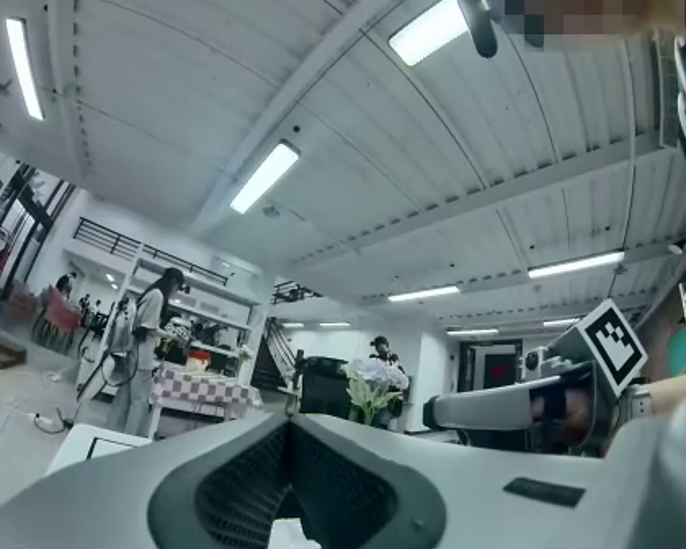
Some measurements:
Input: Does the spot at (345, 218) lie farther from the camera than the spot at (428, 337)?
Output: No.
Input: Depth to the spot at (206, 384), please. No need to be exact. Spell it out.
Output: Five feet.
Input: Not the pixel distance, the real one: how far is the spot at (345, 218) from the spot at (332, 201)? No need to be exact. Spell it out.
Output: One foot.
Input: Check if the spot at (291, 193) is closer to camera than the spot at (206, 234).
Output: Yes.
